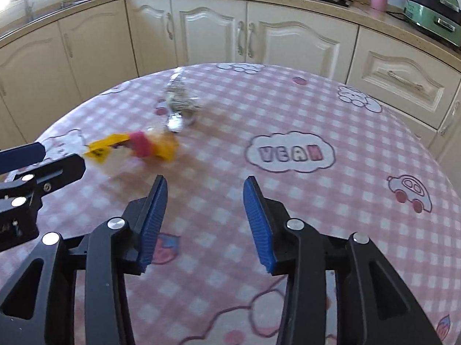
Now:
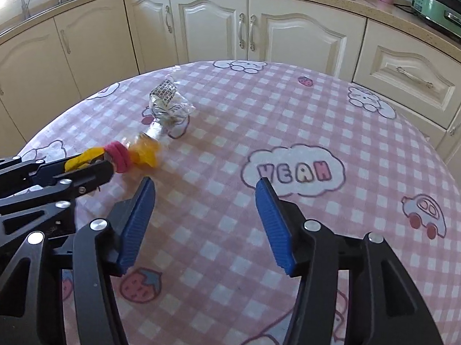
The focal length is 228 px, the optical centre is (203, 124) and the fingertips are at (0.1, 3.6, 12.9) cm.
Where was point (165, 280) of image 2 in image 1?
[182, 242]
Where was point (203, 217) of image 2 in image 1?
[214, 188]
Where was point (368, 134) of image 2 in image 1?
[356, 125]
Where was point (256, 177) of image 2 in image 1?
[258, 157]
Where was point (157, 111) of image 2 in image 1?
[175, 103]
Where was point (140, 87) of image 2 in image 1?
[151, 84]
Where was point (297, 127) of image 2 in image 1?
[292, 118]
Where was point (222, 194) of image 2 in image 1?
[229, 170]
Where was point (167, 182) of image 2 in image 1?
[181, 161]
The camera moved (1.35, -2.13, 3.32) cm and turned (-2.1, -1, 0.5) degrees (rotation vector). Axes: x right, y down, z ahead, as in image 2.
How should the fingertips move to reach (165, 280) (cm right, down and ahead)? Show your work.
In image 1: (182, 242)
Lens distortion: too large to triangulate
Depth by eye ≈ 12.5 cm
Right of the camera ≈ -2.6 cm
Down from the camera ≈ 10.4 cm
Offset = (right, down, depth) − fingertips = (-2.6, 10.4, 12.5) − (0.1, 3.6, 12.9) = (-2.7, 6.8, -0.4) cm
If I closed now, would that point be between the fingertips? no
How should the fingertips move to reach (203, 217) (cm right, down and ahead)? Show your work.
In image 1: (214, 188)
Lens distortion: too large to triangulate
Depth by eye ≈ 16.2 cm
Right of the camera ≈ 0.0 cm
Down from the camera ≈ 7.0 cm
Offset = (right, down, depth) − fingertips = (0.0, 7.0, 16.2) − (0.1, 3.6, 12.9) = (-0.1, 3.4, 3.3) cm
If I closed now, would that point be between the fingertips? no
